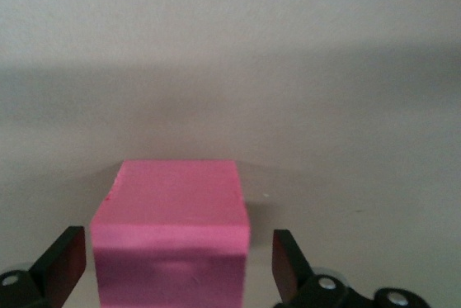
Measured from the fingertips, the pink-red block at x=169, y=241 is 49 millimetres away.
